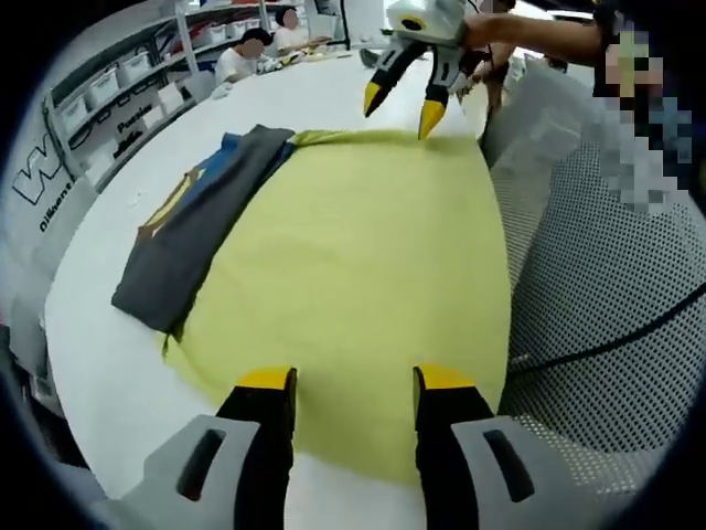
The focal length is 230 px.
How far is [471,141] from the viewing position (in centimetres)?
26.2

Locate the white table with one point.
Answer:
(99, 366)

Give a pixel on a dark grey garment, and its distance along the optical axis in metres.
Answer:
(194, 237), 0.199 metres

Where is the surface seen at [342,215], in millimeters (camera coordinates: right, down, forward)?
(-14, -42, 198)

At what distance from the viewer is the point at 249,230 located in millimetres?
199

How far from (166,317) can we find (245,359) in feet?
0.302

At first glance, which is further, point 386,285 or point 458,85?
point 458,85

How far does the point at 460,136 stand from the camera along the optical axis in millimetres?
277

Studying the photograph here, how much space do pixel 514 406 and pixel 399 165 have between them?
0.801 ft

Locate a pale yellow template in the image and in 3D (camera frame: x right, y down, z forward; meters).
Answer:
[353,287], at (-0.003, 0.016, 0.160)

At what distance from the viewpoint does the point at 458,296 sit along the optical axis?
15.1 centimetres

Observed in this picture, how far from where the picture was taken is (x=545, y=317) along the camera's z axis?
0.115 meters

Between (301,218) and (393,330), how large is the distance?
12.5 cm

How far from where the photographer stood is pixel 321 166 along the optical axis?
24.6 centimetres

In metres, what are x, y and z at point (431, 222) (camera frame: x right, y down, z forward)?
(0.062, -0.036, 0.189)

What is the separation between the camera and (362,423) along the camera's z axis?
0.112m

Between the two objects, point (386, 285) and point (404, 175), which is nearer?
point (386, 285)

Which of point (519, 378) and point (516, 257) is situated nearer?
point (519, 378)

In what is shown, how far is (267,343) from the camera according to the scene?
0.461ft

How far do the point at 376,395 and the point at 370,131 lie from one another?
0.949ft
